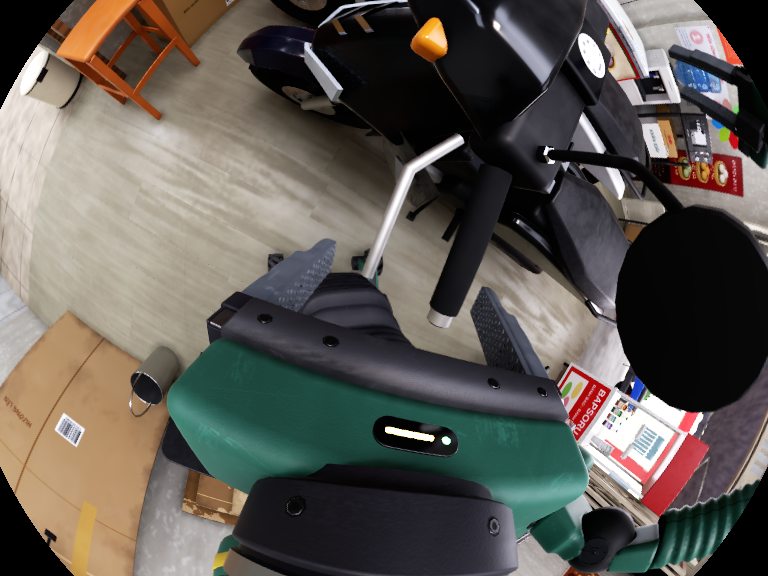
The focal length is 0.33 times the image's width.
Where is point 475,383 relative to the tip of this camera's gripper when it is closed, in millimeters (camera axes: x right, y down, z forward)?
(10, 35, -117)

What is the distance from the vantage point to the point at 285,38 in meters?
0.35

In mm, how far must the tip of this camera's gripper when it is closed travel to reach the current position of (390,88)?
320

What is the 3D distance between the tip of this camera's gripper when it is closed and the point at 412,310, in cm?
113.0

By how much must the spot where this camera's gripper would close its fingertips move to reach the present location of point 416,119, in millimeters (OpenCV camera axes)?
(35, -261, 158)

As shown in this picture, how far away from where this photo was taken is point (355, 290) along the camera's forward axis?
1.981ft

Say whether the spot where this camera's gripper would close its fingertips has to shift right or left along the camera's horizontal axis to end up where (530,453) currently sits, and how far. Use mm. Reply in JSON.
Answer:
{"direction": "right", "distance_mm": 20}

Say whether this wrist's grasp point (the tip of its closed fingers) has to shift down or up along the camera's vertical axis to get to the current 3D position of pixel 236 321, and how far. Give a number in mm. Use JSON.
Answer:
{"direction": "down", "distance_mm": 17}

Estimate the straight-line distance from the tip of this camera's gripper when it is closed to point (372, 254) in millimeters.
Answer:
48

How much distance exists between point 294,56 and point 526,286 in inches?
68.52

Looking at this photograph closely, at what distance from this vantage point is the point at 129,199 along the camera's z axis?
0.69 metres

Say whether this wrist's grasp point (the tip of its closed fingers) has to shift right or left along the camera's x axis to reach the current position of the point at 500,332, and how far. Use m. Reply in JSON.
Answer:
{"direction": "right", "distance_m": 0.049}

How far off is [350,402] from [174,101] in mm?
1387

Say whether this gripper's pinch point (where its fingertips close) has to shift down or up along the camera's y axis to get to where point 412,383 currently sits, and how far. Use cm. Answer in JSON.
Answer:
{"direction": "down", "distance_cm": 3.2}

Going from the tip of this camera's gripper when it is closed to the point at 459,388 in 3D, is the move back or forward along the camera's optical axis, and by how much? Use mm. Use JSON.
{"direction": "back", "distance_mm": 120}

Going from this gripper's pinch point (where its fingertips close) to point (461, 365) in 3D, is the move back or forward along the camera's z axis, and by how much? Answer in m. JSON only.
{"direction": "back", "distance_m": 0.111}

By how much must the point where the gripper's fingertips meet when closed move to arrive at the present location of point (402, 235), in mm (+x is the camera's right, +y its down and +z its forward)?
(70, -238, 987)

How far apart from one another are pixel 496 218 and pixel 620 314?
0.15 meters

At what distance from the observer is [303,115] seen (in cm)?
87.4

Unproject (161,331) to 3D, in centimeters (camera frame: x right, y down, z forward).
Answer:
(-107.9, 21.1, 89.3)
